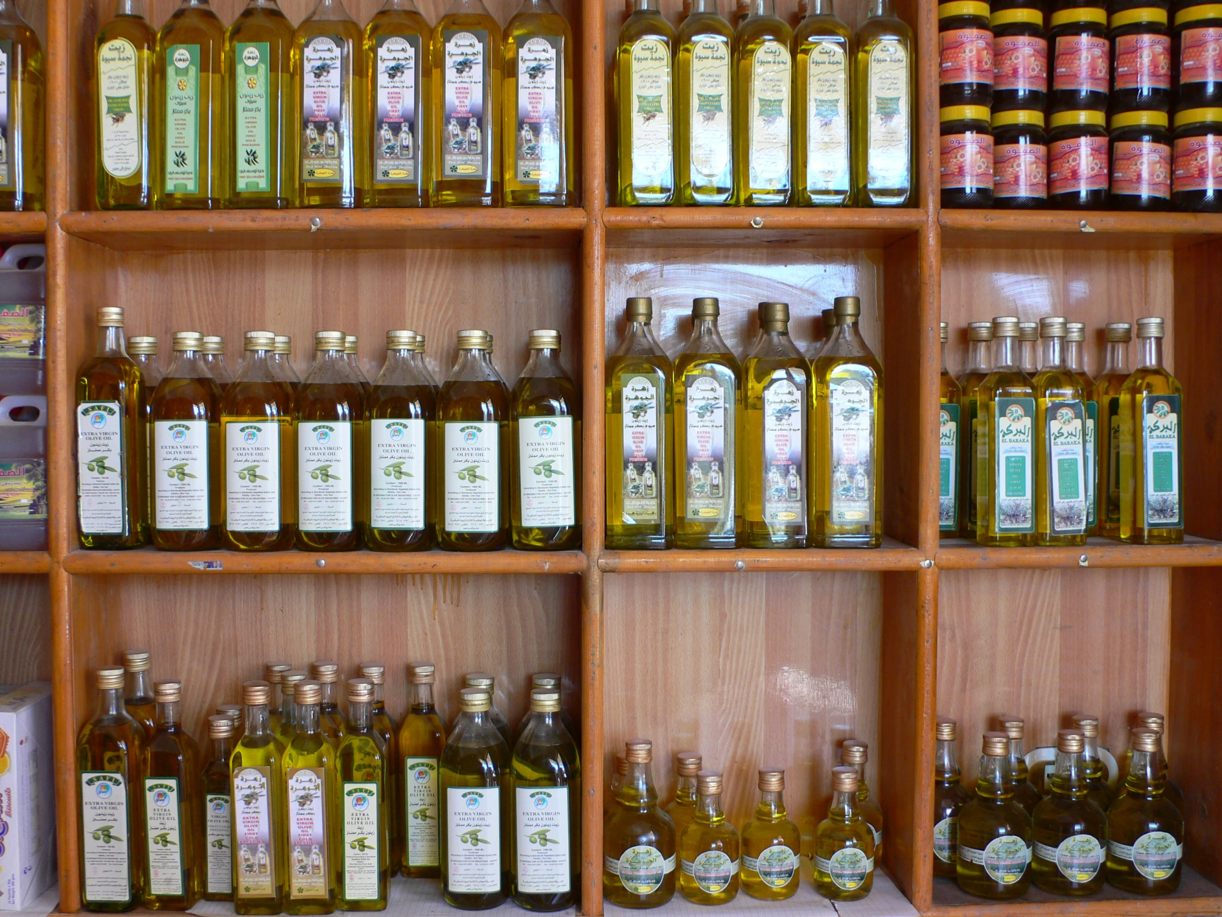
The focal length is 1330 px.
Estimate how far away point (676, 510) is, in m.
1.664
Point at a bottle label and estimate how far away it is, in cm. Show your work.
Location: (852, 444)
Endpoints: (852, 363), (853, 524)
Size in the image = √((853 - 852)² + (524 - 363)²) = 161 px
Physical size ≈ 19.9 cm
Depth = focal length × physical size / size in the image = 1330 × 19.9 / 161 = 164.4 cm
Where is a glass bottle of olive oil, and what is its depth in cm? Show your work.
Location: (638, 438)
Endpoints: (638, 548), (641, 296)
Size in the image = √((641 - 638)² + (548 - 296)²) = 252 px
Physical size ≈ 31.1 cm
Depth = focal length × physical size / size in the image = 1330 × 31.1 / 252 = 164.1 cm
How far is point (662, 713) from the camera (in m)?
1.829
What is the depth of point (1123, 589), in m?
1.856
